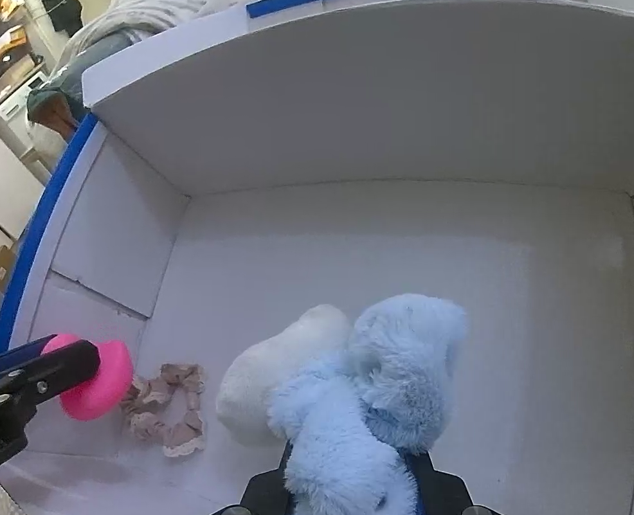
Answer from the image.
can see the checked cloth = Nope.
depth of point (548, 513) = 12.9cm.
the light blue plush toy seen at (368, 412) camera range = 9.4cm.
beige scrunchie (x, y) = (168, 409)
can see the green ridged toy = Nope.
